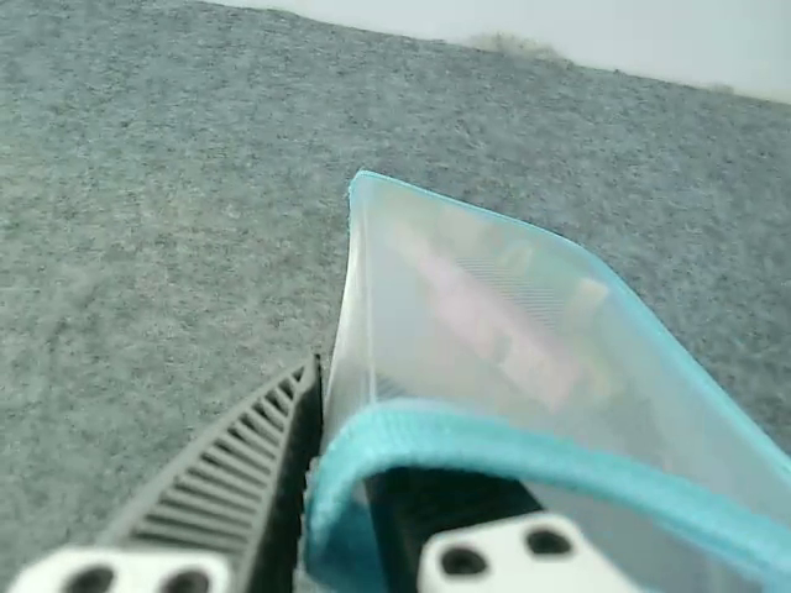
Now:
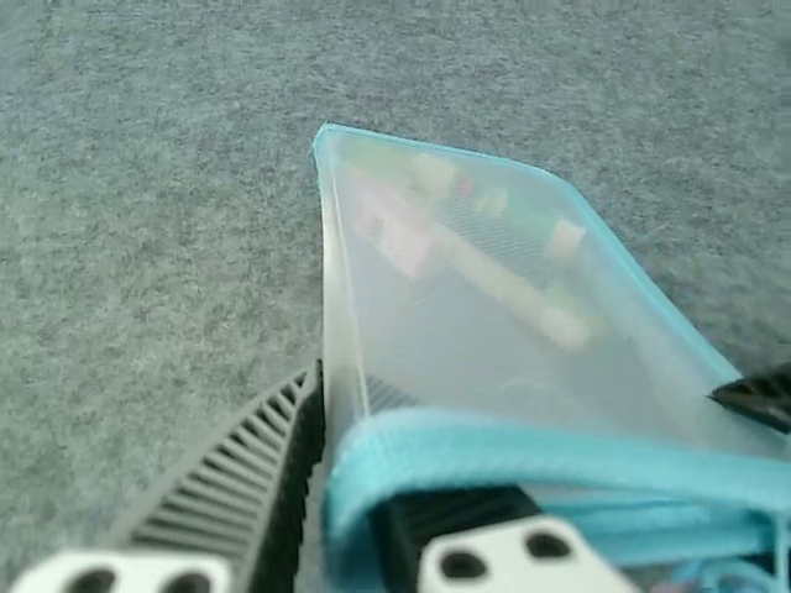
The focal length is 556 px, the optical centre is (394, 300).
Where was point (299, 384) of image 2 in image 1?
on the gripper
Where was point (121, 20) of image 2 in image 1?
[301, 48]
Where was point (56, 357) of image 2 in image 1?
[198, 346]
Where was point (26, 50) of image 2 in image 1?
[212, 56]
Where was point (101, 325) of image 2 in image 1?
[243, 326]
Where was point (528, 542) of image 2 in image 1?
on the gripper
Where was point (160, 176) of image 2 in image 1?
[314, 199]
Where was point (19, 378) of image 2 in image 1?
[162, 357]
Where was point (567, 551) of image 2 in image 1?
on the gripper
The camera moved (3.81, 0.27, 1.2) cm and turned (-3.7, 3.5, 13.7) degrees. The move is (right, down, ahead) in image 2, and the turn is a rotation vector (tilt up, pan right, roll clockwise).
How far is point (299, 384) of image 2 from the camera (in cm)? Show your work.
Same point in image 1: it moves with the camera, so can't triangulate
Depth by eye ≈ 12.6 cm
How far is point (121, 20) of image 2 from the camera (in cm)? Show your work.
Same point in image 1: (301, 48)
Lens distortion: small
Corrected for the turn = (301, 48) rotated by (3.7, -3.5, -13.7) degrees = (198, 34)
Parallax in x = 198 - 121 = 77 px
Pixels from centre = 198 - 394 = -196 px
Depth = (focal length · move right - pixels from centre · move ahead) / parallax = (556 · 3.81 - (-196) · 1.2) / 77 = (2118.36 - (-235.2)) / 77 = 2353.56 / 77 = 30.6 cm
